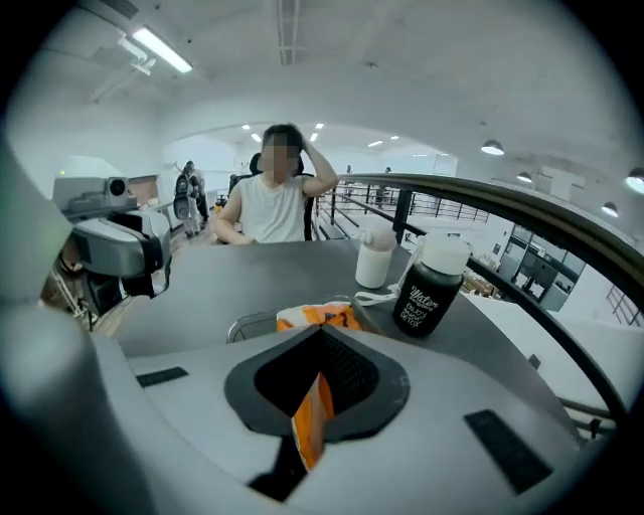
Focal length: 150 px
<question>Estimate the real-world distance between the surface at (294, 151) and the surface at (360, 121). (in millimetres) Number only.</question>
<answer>2956</answer>
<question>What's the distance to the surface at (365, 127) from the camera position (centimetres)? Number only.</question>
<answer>249.0</answer>
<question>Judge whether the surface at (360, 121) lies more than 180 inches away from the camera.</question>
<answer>no</answer>
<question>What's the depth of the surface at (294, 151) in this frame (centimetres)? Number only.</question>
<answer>60.7</answer>
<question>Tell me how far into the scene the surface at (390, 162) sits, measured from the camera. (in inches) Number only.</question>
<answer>168.0</answer>
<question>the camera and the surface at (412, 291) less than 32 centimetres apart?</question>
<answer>yes</answer>
